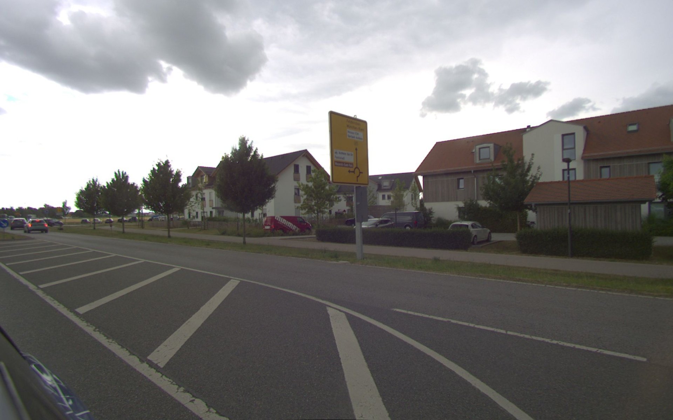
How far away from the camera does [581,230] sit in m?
15.3

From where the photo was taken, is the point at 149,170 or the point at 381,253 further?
the point at 149,170

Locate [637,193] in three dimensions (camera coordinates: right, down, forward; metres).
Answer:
(13.49, -0.65, 15.39)

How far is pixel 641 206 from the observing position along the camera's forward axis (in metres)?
15.2

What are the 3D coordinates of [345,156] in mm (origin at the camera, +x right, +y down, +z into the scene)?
(582, -2065, 14210)

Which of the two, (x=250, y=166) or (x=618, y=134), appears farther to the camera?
(x=618, y=134)

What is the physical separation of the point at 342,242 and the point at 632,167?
22.4 m

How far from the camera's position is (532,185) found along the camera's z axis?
20348 mm

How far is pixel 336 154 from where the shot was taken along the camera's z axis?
13818mm

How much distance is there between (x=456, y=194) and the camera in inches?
1385

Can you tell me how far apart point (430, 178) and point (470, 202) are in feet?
19.9

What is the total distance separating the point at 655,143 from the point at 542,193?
1480 cm

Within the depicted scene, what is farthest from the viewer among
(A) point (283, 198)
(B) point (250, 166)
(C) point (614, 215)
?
(A) point (283, 198)

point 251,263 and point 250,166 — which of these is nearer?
point 251,263

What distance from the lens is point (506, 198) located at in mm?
19711

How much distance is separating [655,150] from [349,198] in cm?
4576

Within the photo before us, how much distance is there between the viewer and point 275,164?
48.2 m

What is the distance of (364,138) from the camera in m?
15.2

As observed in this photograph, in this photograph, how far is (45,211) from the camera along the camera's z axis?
5374 centimetres

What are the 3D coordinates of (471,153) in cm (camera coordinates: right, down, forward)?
(1455, -555, 3623)

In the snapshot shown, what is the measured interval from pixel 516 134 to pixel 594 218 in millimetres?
21625

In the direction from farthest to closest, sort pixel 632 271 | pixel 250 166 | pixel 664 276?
1. pixel 250 166
2. pixel 632 271
3. pixel 664 276

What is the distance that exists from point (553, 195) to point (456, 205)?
17.5 meters
